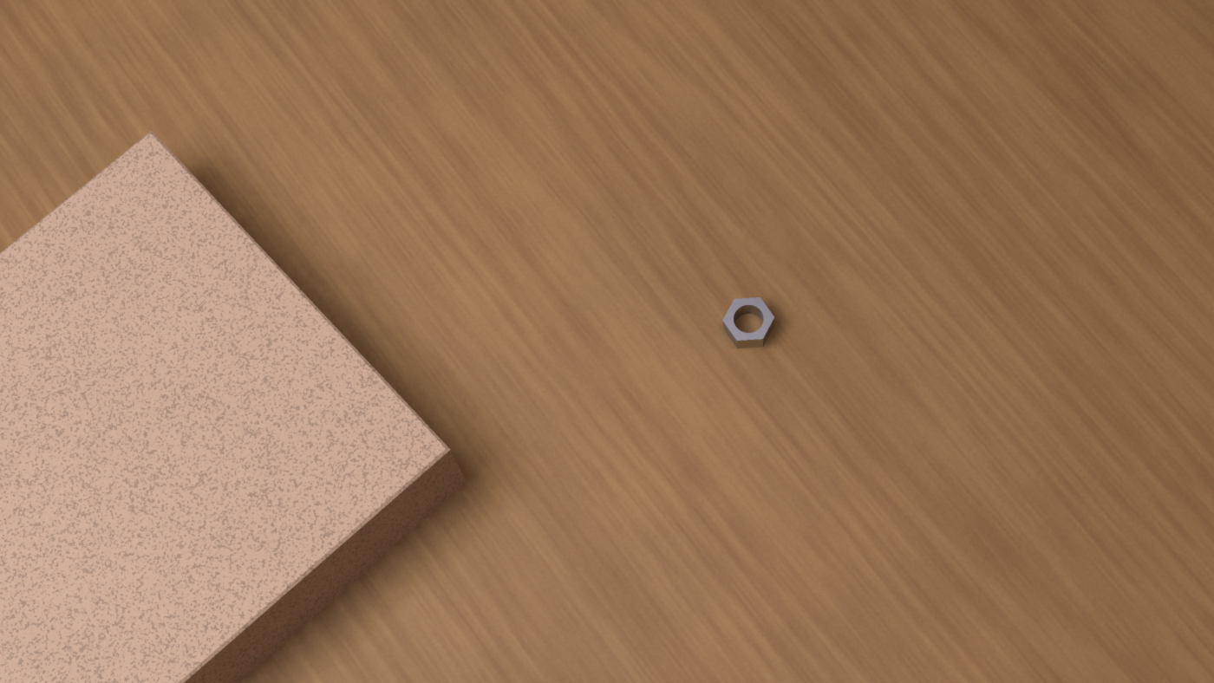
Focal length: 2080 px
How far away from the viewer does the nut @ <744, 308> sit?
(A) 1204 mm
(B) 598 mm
B
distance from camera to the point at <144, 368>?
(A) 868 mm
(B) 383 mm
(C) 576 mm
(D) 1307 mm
C
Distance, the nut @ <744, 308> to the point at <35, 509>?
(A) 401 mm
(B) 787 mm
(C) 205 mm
C
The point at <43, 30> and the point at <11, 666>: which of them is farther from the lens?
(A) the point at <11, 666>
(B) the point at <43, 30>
B
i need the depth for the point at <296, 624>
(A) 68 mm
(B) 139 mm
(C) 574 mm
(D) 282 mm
C
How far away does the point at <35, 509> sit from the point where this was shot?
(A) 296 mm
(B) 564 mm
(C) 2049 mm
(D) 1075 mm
B
